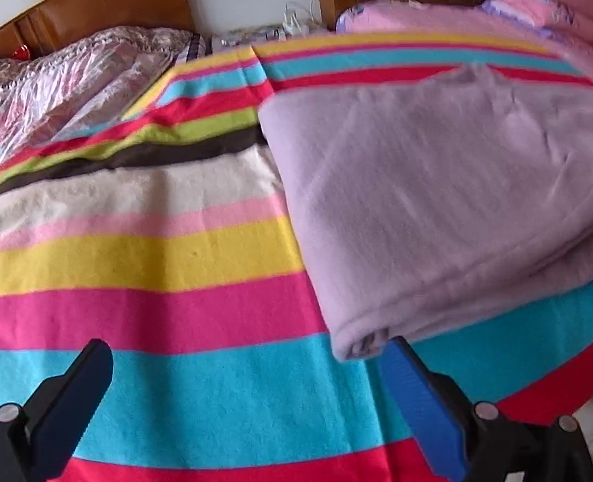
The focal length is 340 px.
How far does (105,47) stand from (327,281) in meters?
1.329

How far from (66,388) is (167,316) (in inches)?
4.54

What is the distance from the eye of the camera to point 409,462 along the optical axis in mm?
126

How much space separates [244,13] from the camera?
132.9cm

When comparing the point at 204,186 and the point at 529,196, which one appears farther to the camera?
the point at 204,186

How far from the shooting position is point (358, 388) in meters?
0.152

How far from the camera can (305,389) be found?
0.505ft

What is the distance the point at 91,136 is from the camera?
1.189 ft

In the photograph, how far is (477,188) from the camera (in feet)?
0.616

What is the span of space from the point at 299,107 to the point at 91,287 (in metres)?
0.192

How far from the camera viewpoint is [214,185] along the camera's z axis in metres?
0.257

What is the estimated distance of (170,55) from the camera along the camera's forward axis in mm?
1091

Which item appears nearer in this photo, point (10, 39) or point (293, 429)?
point (293, 429)

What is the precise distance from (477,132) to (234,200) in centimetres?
19.6

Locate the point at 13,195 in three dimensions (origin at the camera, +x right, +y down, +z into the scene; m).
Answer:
(-0.276, -0.048, 0.244)

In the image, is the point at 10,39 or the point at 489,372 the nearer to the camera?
the point at 489,372

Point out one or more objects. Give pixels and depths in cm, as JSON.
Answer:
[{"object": "lilac pants", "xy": [441, 196], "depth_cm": 18.3}, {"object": "crinkled pink quilt", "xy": [4, 119], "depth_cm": 88.5}, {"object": "striped blanket", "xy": [141, 272], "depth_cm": 19.9}]

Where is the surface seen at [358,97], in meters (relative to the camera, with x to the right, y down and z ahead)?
(0.050, -0.109, 0.240)
